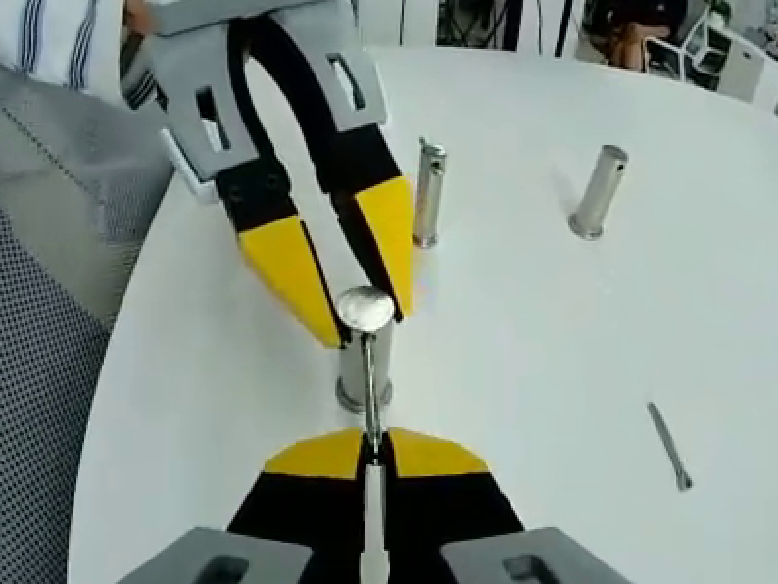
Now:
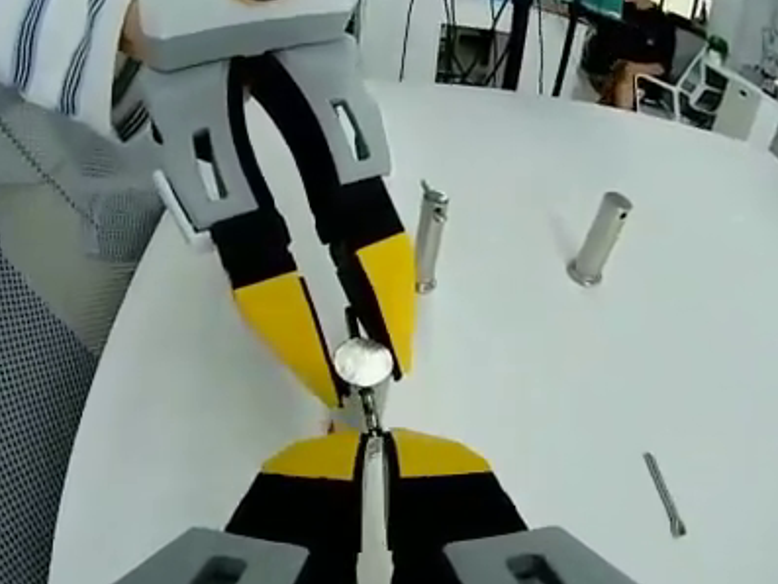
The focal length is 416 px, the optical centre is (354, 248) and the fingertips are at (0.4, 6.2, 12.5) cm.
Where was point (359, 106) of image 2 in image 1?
[355, 61]
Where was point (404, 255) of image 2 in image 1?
[402, 202]
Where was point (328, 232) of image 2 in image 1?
[328, 181]
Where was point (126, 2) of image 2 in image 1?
out of view
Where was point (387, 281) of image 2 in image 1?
[385, 226]
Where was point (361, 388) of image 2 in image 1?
[363, 333]
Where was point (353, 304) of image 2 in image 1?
[354, 249]
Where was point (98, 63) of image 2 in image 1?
[104, 37]
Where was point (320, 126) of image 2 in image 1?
[317, 79]
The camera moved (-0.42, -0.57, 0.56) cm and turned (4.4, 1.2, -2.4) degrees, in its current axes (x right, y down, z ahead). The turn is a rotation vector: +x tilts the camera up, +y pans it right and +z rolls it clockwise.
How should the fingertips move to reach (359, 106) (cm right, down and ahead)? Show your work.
Same point in image 1: (355, 61)
Lens distortion: small
Corrected for the turn = (355, 61) rotated by (-4.4, -1.2, 2.4) degrees = (353, 98)
Disparity in y = 98 - 106 = -8 px, too small to triangulate
Depth ≈ 14.8 cm
Right of the camera ≈ 0.2 cm
Down from the camera ≈ -5.3 cm
From the fingertips = (right, down, depth) - fingertips = (0.2, -5.3, 14.8) - (0.4, 6.2, 12.5) = (-0.2, -11.5, 2.3) cm
Would the fingertips close on that exact spot? no
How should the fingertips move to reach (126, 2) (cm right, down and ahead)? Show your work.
Same point in image 1: out of view, so can't triangulate
Depth ≈ 15.0 cm
Right of the camera ≈ -10.9 cm
Down from the camera ≈ -11.7 cm
From the fingertips = (right, down, depth) - fingertips = (-10.9, -11.7, 15.0) - (0.4, 6.2, 12.5) = (-11.3, -17.9, 2.5) cm
Would the fingertips close on that exact spot? no
